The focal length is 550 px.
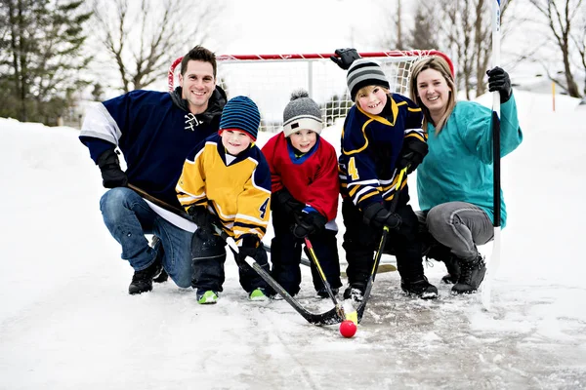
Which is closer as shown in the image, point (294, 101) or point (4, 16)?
point (294, 101)

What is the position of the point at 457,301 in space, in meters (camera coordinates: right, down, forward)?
(0.83, 0.54, 2.77)

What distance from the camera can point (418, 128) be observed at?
2963 mm

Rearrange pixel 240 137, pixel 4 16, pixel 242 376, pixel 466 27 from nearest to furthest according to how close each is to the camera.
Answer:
pixel 242 376
pixel 240 137
pixel 466 27
pixel 4 16

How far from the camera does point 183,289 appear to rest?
125 inches

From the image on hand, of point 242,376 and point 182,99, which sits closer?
point 242,376

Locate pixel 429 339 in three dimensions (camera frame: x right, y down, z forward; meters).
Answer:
(0.54, 0.58, 2.19)

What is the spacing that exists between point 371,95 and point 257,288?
1.18 m

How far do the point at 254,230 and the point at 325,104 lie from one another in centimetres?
202

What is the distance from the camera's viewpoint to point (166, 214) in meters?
3.11

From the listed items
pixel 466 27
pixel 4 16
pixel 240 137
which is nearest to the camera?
pixel 240 137

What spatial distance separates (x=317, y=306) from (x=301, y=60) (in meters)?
1.98

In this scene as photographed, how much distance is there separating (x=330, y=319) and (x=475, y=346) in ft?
2.04

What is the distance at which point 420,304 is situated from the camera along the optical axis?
2738mm

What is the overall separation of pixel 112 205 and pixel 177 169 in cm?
41

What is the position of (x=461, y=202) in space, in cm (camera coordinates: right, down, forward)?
(91, 4, 299)

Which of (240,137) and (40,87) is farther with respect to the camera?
(40,87)

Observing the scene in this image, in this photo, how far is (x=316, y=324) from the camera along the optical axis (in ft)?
8.01

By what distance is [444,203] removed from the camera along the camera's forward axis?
302cm

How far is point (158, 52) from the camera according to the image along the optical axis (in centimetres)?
2102

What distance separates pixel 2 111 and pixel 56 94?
2597 millimetres

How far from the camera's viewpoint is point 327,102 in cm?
454

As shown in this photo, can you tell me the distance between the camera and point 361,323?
2.46 m
